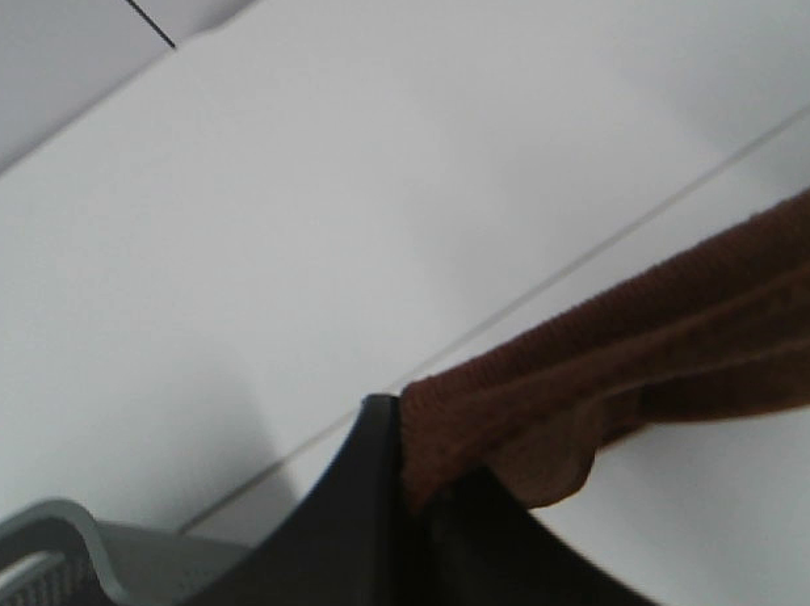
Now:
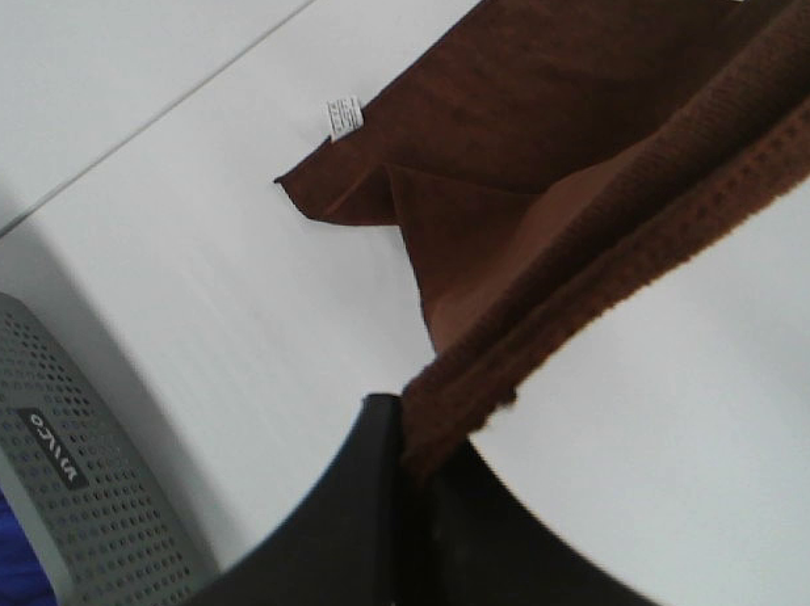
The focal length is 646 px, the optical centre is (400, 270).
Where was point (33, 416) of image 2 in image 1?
out of view
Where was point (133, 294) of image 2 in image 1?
hidden
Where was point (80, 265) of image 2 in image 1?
hidden
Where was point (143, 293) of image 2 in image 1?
hidden
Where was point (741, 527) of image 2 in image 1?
out of view
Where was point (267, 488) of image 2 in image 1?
out of view
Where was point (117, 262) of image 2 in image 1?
hidden
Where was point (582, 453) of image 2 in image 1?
out of view
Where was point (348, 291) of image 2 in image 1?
hidden
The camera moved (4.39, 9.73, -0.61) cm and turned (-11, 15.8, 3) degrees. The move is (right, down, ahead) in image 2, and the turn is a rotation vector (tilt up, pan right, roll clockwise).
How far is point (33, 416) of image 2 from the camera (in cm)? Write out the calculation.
In image 1: out of view, so can't triangulate
Depth by eye ≈ 37.7 cm
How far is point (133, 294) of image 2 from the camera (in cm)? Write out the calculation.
In image 1: hidden, so can't triangulate
Depth by eye ≈ 50.0 cm
